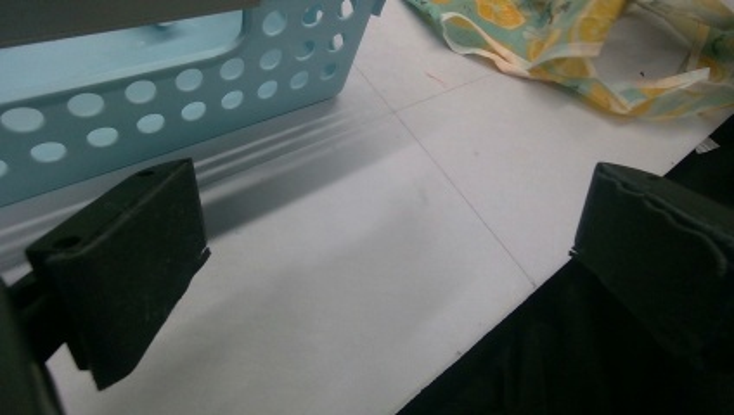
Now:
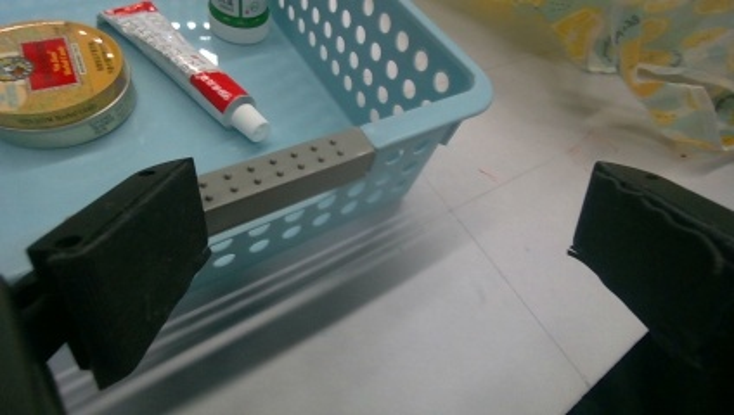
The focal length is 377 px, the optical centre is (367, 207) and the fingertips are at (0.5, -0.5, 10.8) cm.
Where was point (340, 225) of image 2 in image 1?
[262, 120]
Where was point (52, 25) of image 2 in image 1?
out of view
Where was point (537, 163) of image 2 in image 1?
[490, 70]
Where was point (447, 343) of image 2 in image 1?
[383, 244]
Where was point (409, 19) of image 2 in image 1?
out of view
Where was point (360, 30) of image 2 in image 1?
out of view
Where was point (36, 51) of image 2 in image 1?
out of view
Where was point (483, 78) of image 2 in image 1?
out of view
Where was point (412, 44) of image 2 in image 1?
out of view
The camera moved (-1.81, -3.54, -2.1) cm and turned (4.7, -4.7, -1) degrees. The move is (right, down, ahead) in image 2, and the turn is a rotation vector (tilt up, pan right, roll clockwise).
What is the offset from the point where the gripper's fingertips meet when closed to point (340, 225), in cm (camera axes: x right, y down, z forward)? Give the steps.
Same point in image 1: (262, 120)
Lens distortion: small
With the camera's turn undone = (262, 120) rotated by (-4.7, 4.7, 1) degrees = (297, 152)
Shift in y = 152 - 225 = -73 px
Pixels from centre = 152 - 207 = -55 px
Depth = (focal length × move down - pixels from centre × move ahead) / shift = (377 × (-3.54) - (-55) × (-2.1)) / (-73) = (-1334.58 - 115.5) / (-73) = -1450.08 / (-73) = 19.9 cm
Right of the camera = (x - centre x) × depth / focal length = (340 - 367) × 19.9 / 377 = -1.4 cm
Down from the camera = (y - centre y) × depth / focal length = (225 - 207) × 19.9 / 377 = 1.0 cm
From the fingertips = (right, down, depth) - fingertips = (-1.4, 1.0, 19.9) - (0.5, -0.5, 10.8) = (-1.9, 1.5, 9.1) cm
Between the fingers? no
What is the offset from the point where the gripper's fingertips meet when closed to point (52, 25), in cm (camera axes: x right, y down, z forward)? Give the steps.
Same point in image 1: out of view, so can't triangulate
Depth ≈ 19.8 cm
Right of the camera ≈ -16.7 cm
Down from the camera ≈ -9.7 cm
From the fingertips = (right, down, depth) - fingertips = (-16.7, -9.7, 19.8) - (0.5, -0.5, 10.8) = (-17.2, -9.2, 9.0) cm
Between the fingers? no
